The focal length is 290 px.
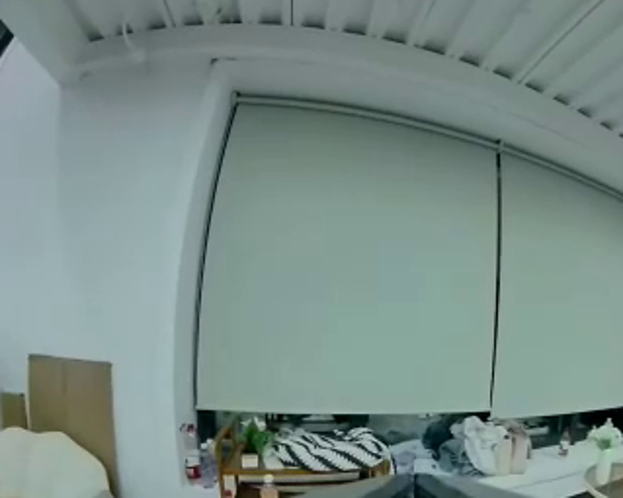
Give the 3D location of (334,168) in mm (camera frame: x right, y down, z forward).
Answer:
(126, -477, 1827)

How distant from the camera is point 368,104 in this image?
1.91 meters

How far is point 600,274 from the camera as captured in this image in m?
1.59

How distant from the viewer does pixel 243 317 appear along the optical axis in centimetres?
163.4

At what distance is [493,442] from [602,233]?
194.3 centimetres

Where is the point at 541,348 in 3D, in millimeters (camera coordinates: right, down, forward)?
(1512, 605, 1475)

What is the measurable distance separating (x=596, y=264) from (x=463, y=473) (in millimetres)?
1916

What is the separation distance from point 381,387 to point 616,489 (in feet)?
4.81

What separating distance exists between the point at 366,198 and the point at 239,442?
1443 mm

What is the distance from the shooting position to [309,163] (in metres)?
1.84

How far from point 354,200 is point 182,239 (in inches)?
36.75

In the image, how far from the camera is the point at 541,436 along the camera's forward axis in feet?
4.77

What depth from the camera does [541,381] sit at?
4.631 feet

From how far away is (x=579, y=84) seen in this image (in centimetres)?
145.1

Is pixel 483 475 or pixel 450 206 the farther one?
pixel 450 206

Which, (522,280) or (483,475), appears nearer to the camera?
(483,475)

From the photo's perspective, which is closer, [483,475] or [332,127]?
[483,475]

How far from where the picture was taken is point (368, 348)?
5.081ft

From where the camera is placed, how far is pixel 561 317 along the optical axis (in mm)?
1522

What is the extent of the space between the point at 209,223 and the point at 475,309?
1640 millimetres

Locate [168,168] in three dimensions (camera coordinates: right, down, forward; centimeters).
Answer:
(-75.1, -43.3, 163.6)
